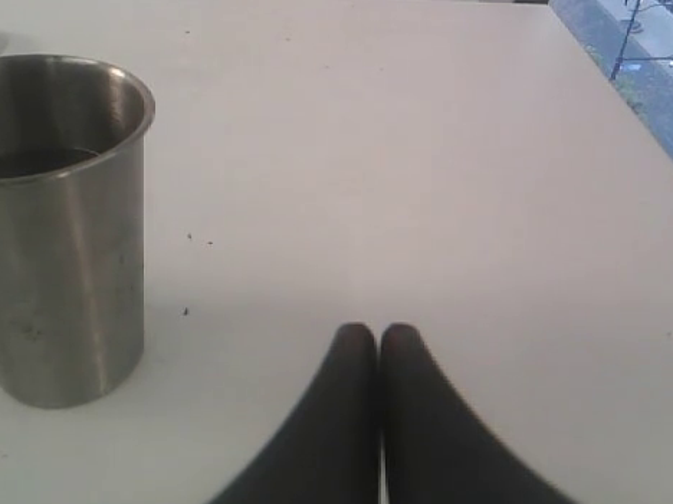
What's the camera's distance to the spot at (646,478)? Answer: Approx. 296 millimeters
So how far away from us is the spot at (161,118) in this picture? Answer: Approx. 505 millimeters
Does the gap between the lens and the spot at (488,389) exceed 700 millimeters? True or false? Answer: False
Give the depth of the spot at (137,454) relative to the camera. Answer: Approx. 295 millimeters
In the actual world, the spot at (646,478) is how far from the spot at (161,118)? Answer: Approx. 377 millimeters
